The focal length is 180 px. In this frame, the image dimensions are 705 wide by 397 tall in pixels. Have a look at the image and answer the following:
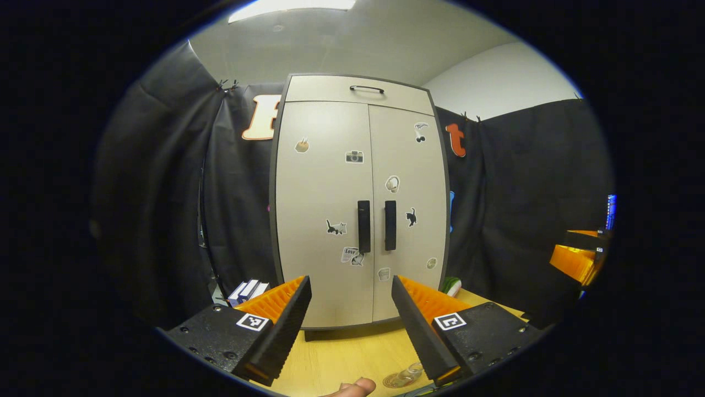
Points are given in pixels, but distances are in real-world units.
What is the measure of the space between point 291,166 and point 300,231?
0.178 metres

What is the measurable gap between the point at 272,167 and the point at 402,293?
1.321 ft

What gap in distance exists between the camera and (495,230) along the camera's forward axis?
0.842 m

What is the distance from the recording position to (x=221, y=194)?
2.047ft

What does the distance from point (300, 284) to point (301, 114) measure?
1.470 ft

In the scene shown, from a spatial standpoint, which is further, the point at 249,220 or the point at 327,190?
the point at 249,220

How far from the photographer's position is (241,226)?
0.665 metres

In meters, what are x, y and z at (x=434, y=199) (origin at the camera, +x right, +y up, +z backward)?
(0.231, 0.007, -0.453)

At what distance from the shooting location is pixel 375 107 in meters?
0.442

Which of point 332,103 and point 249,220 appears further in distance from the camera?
point 249,220

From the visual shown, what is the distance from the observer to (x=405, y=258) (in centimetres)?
43.6

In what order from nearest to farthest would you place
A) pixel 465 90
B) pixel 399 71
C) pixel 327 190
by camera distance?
pixel 327 190, pixel 465 90, pixel 399 71

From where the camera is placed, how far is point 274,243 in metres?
0.388

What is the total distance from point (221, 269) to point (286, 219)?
22.68 inches

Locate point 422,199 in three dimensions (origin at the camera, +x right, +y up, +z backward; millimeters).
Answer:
(190, 5, -445)

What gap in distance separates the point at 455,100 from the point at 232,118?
2002 mm

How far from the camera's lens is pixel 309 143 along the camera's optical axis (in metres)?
0.405

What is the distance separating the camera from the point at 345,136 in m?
0.422

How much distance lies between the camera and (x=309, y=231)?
0.397 meters

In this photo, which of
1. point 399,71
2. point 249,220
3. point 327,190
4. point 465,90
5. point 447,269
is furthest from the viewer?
point 399,71

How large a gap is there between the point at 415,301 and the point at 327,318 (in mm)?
447

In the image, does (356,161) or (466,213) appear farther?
(466,213)

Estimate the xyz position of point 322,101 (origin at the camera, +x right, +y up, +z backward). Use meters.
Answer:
(-0.081, 0.319, -0.418)
